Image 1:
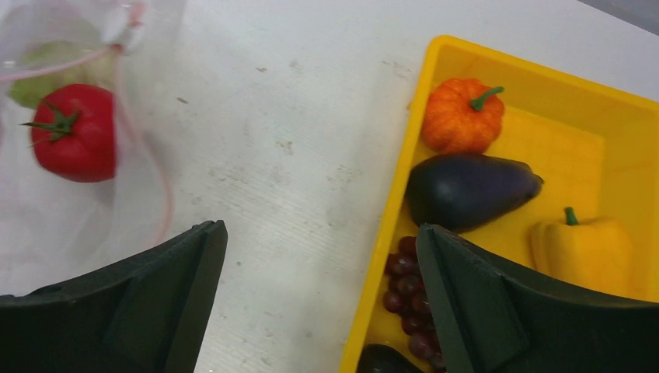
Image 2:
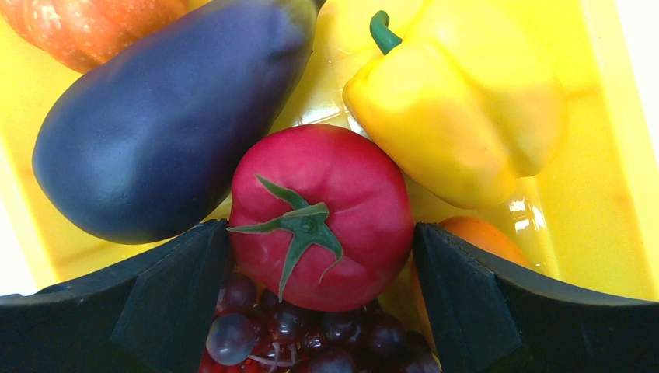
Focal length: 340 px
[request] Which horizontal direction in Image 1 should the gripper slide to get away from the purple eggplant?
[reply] left
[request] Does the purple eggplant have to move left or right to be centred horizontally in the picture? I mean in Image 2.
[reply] right
